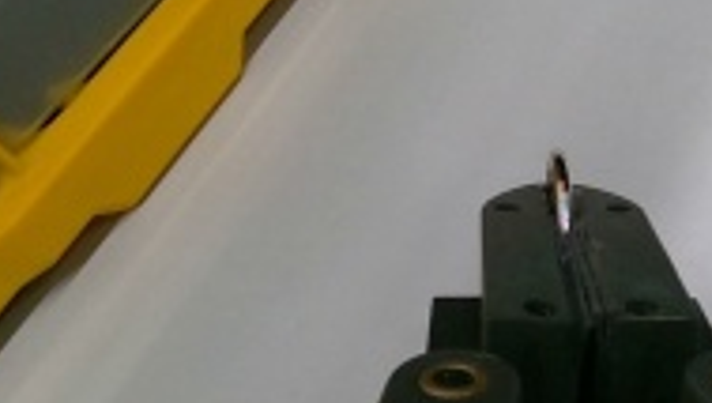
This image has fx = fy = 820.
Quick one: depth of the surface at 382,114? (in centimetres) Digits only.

20.7

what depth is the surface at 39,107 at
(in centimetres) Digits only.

21.4

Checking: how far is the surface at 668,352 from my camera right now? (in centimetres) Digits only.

7.8

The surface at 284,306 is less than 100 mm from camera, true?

no

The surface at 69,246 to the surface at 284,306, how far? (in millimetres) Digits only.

74

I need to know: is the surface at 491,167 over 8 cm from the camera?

yes

